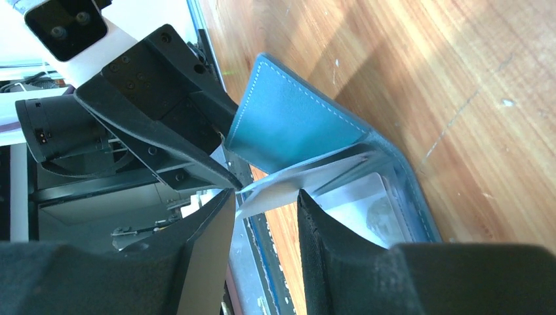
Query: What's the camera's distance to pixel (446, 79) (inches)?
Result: Pixel (446, 79) sits about 3.9in away.
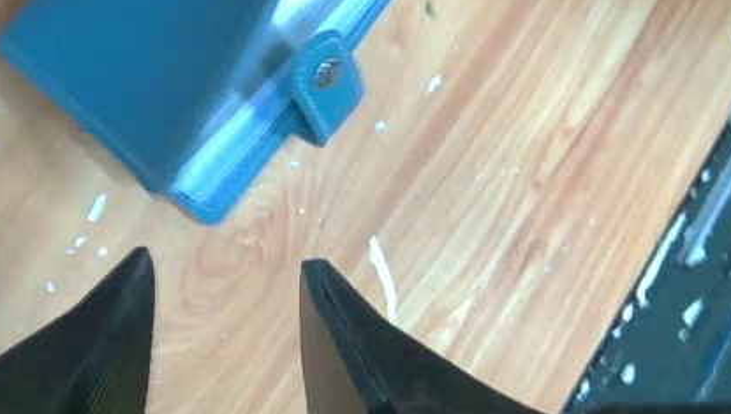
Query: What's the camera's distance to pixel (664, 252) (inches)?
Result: Pixel (664, 252) sits about 14.0in away.
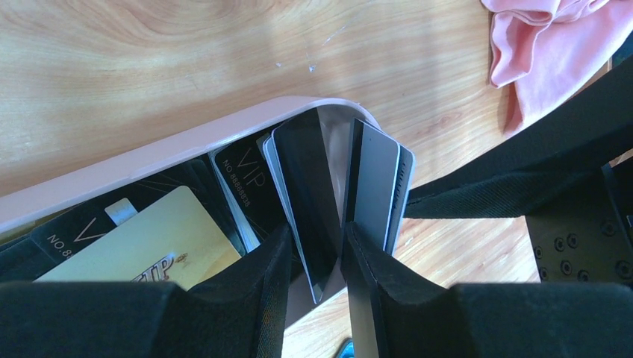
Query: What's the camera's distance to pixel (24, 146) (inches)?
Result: Pixel (24, 146) sits about 4.6in away.
